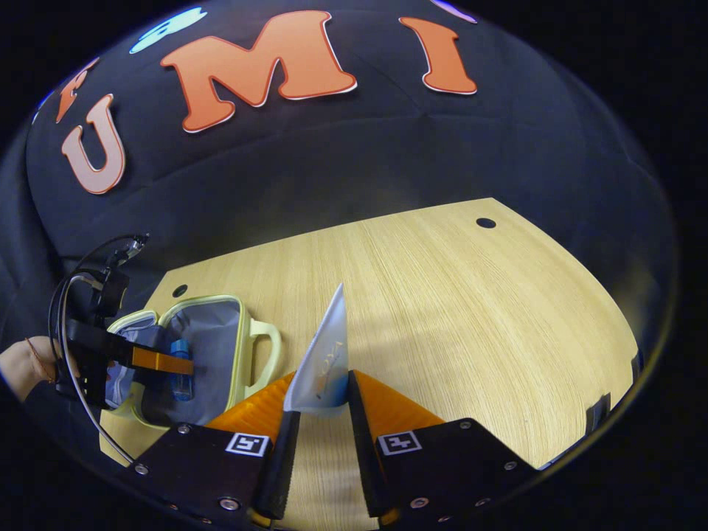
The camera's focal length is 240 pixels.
* **the suitcase at x=248, y=347 distance from the bottle at x=184, y=386 (inches):** 6
* **shallower of the suitcase at x=248, y=347 and pixel x=347, y=250:** suitcase at x=248, y=347
* **the bottle at x=184, y=386 range from camera (inches):** 10
